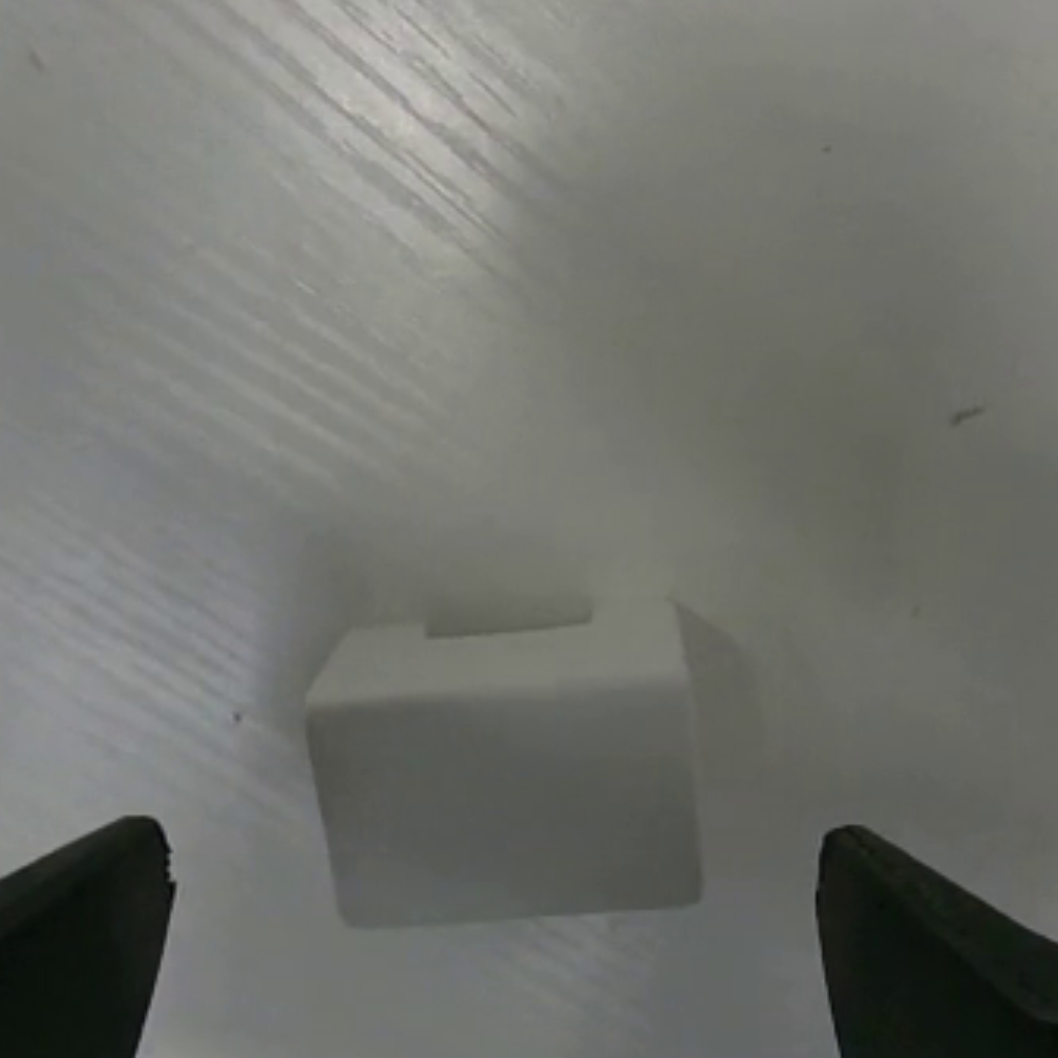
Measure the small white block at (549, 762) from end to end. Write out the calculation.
Physical size: about 4.4 cm
Endpoints: (316, 784), (689, 750)
Size in pixels = sqrt((689 - 316)^2 + (784 - 750)^2) = 375 px
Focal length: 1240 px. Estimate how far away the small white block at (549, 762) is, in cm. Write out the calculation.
Distance = focal length * physical size / size in pixels = 1240 * 4.4 / 375 = 14.5 cm
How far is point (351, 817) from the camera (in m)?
0.15
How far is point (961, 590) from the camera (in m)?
0.16
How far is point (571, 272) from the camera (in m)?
0.15
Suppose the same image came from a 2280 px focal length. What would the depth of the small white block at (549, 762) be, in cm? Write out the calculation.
Distance = focal length * physical size / size in pixels = 2280 * 4.4 / 375 = 26.8 cm
